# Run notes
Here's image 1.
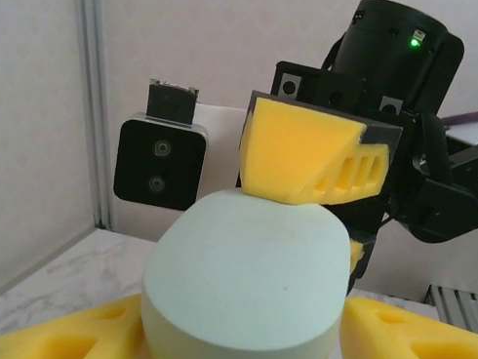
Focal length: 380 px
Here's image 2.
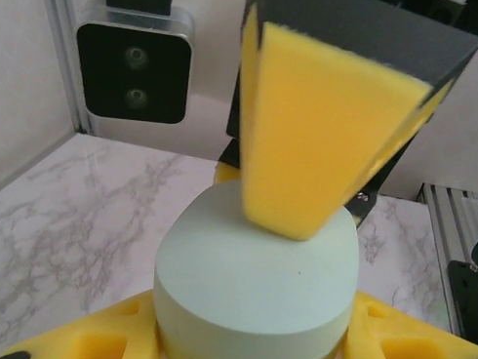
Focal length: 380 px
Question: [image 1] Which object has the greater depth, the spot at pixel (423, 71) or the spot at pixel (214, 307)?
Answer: The spot at pixel (423, 71) is deeper.

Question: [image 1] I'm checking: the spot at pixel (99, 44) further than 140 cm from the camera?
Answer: no

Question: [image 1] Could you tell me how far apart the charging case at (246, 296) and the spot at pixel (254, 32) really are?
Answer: Close to 67.2 cm.

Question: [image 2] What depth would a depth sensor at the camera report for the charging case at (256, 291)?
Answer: That's 6.2 cm.

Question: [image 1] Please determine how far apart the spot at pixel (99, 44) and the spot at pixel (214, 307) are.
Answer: About 79.8 cm, straight-line.

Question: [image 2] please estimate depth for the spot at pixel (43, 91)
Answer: Estimated at 74.2 cm.

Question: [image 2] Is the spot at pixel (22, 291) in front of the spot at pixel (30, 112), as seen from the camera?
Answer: yes

